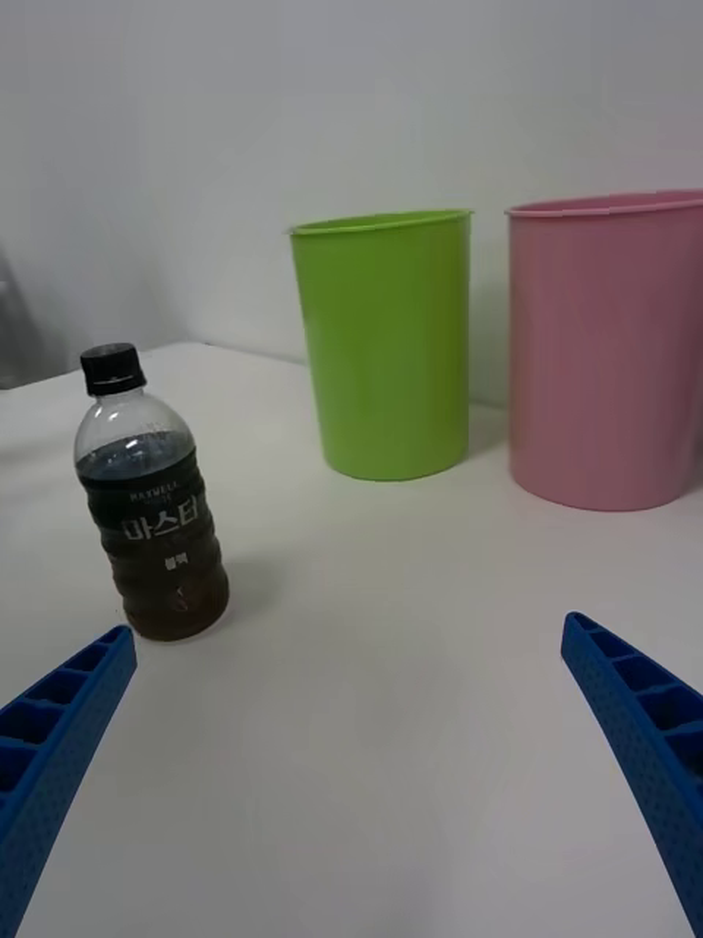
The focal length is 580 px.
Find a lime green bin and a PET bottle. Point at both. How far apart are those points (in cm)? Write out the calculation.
Lime green bin: pixel (388, 342), depth ≈ 47.1 cm
PET bottle: pixel (150, 499), depth ≈ 32.1 cm
Difference across the image ≈ 18.8 cm
Depth difference = 47.1 - 32.1 = 15.0 cm
Distance = sqrt(difference across the image^2 + depth difference^2) = sqrt(18.8^2 + 15.0^2) = 24.1 cm
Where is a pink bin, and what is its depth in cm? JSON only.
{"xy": [611, 349], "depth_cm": 39.2}
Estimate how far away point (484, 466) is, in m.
0.540
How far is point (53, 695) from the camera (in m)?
0.116
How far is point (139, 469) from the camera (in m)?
0.315
